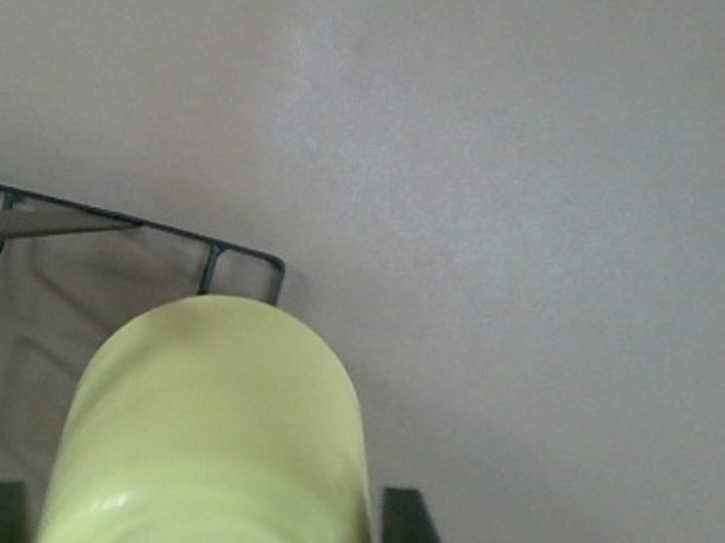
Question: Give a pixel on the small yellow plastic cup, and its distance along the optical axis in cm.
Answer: (208, 527), 12 cm

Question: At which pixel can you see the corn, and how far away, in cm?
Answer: I can't see the corn here.

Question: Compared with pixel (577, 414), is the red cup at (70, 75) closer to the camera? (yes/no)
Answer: I can't find the red cup in this picture.

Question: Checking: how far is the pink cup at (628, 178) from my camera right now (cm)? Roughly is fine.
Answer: I can't tell, because I don't see any pink cup.

